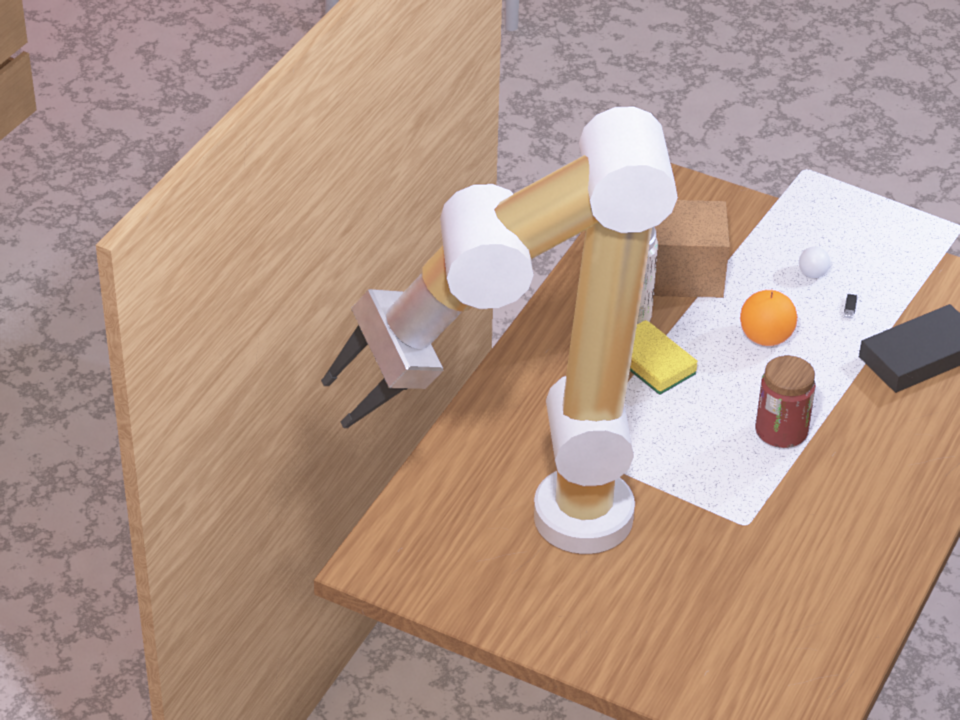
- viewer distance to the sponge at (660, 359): 10.1 ft
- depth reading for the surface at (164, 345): 9.2 ft
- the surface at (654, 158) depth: 8.2 ft
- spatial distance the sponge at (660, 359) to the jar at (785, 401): 0.7 ft
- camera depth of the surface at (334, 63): 9.7 ft
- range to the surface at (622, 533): 9.4 ft
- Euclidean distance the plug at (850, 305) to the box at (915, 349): 0.4 ft
